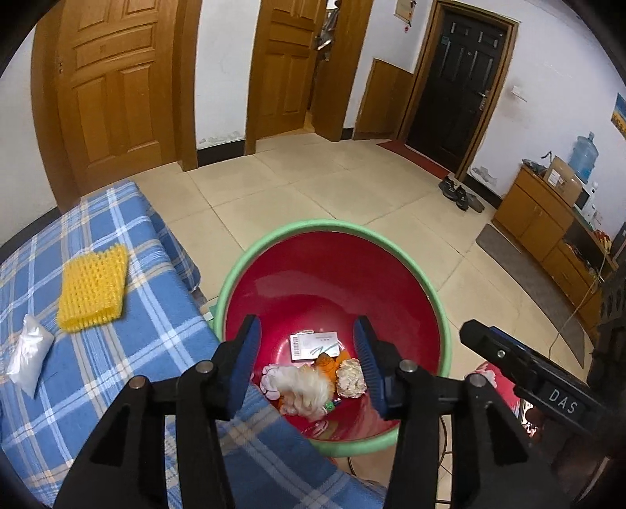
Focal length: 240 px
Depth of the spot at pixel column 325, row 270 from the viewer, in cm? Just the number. 33.3
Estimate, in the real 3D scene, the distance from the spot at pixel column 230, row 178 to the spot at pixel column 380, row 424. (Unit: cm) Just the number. 141.8
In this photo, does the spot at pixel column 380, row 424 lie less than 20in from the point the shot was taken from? yes
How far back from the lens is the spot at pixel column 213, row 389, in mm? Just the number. 67
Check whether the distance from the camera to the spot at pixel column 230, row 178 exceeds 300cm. no
